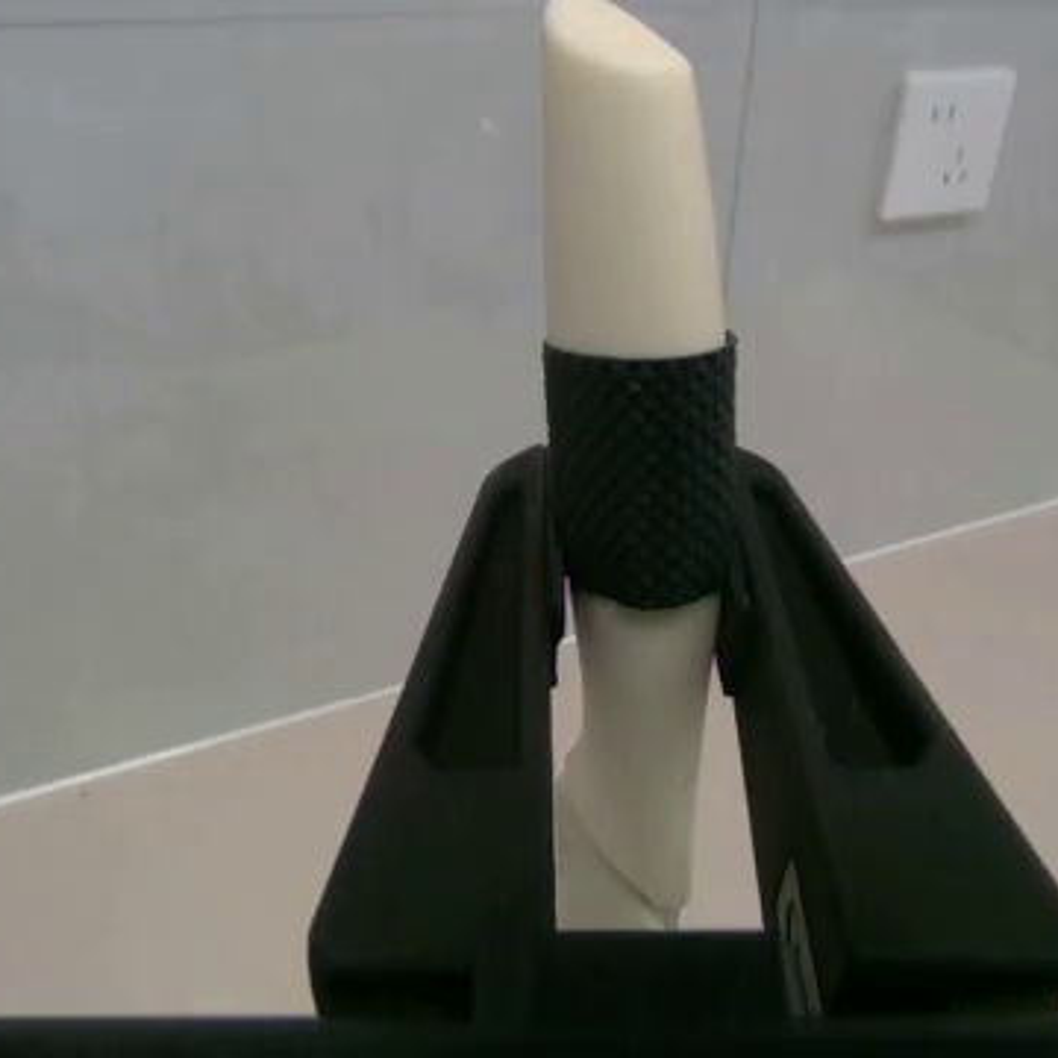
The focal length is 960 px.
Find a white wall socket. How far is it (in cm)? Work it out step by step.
Position in the image: (953, 101)
Opposite edges: (934, 215), (960, 70)
Size in the image = sqrt((960 - 934)^2 + (215 - 70)^2) = 147 px
Actual size: about 7.8 cm
Depth = focal length * actual size / size in the image = 960 * 7.8 / 147 = 50.9 cm
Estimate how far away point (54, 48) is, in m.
0.36
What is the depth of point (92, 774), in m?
0.55
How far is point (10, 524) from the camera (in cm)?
45.3
